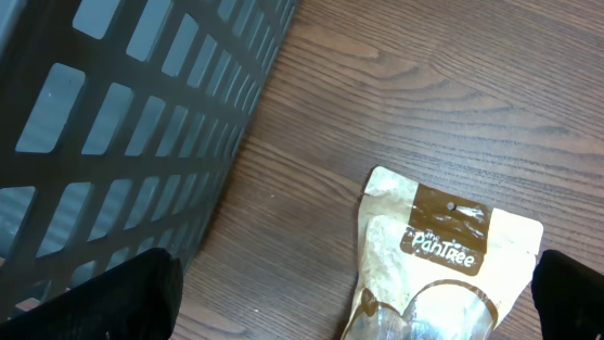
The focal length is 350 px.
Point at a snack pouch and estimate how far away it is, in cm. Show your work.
Location: (448, 249)
Endpoints: (358, 252), (520, 292)
Size in the image = √((520 - 358)² + (292 - 252)²) = 167 px
Real size ≈ 14.5 cm
Depth = focal length · real size / size in the image = 350 · 14.5 / 167 = 30.4 cm
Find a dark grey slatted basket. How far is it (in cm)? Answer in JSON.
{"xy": [142, 30], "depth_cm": 12.3}
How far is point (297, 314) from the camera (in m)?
0.320
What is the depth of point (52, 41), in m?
0.091
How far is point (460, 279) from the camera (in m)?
0.302
